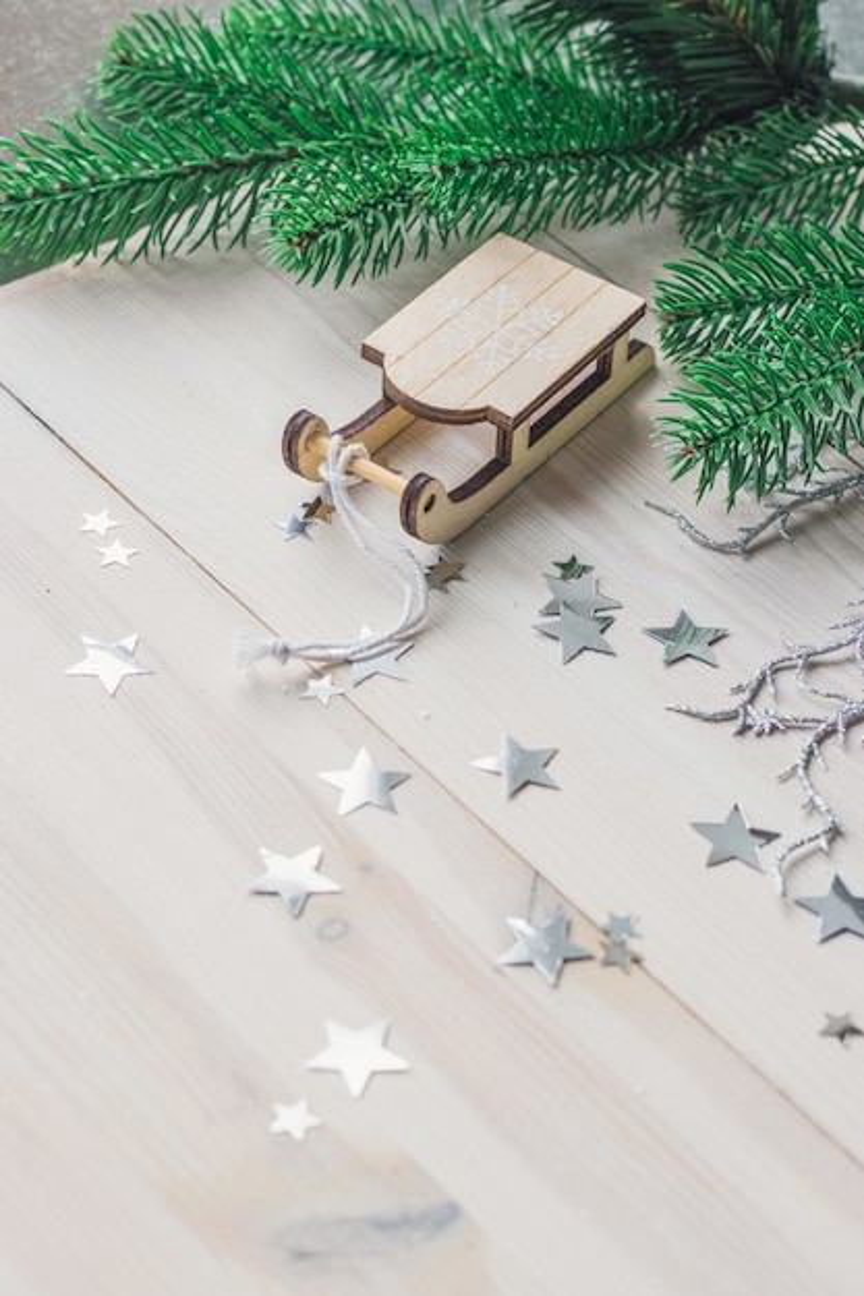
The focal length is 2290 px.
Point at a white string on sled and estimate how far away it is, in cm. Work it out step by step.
Pixel: (367, 549)
Opposite edges: (328, 661), (365, 448)
Span in the image = √((365 - 328)² + (661 - 448)²) = 216 px
Physical span ≈ 4.2 cm
Distance from the camera = focal length × physical span / span in the image = 2290 × 4.2 / 216 = 44.5 cm
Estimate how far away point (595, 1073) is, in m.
0.386
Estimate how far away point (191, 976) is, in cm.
39.5
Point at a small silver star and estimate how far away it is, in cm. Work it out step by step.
Pixel: (357, 1054)
Opposite edges: (309, 1058), (407, 1063)
Span in the image = √((407 - 309)² + (1063 - 1058)²) = 98 px
Physical span ≈ 1.6 cm
Distance from the camera = focal length × physical span / span in the image = 2290 × 1.6 / 98 = 37.4 cm
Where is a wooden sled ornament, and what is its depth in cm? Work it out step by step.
Pixel: (490, 371)
Opposite edges: (311, 479), (622, 288)
Span in the image = √((622 - 311)² + (479 - 288)²) = 365 px
Physical span ≈ 7.3 cm
Distance from the camera = focal length × physical span / span in the image = 2290 × 7.3 / 365 = 45.8 cm
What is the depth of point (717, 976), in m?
0.395
